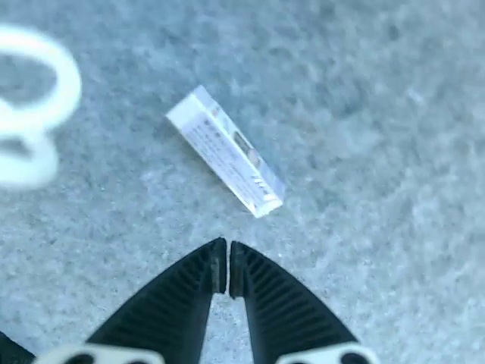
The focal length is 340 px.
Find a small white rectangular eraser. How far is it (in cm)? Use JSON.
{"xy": [227, 161], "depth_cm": 14.5}
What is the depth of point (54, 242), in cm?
18.6
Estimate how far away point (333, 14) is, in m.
0.131
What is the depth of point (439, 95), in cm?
14.4
